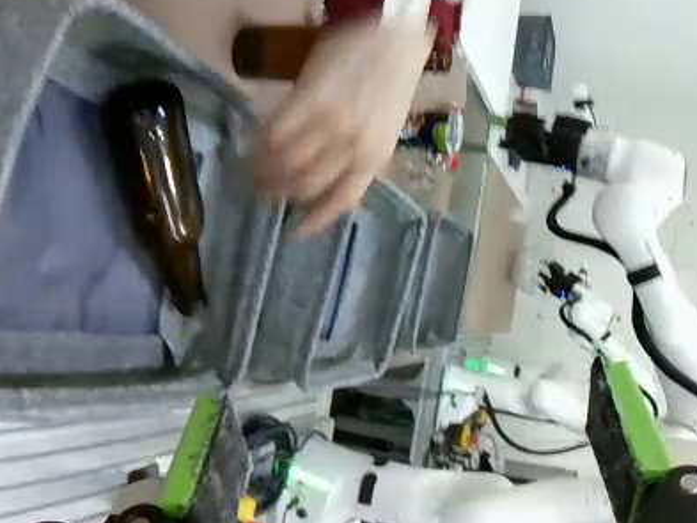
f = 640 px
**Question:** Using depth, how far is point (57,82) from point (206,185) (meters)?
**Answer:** 0.182 m

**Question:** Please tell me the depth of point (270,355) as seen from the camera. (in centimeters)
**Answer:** 58.3 cm

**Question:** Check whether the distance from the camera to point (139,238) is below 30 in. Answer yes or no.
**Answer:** yes

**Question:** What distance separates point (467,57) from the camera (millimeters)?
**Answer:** 1327 mm

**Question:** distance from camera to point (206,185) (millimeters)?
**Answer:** 530 mm

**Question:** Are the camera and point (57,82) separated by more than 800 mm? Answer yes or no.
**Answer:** no

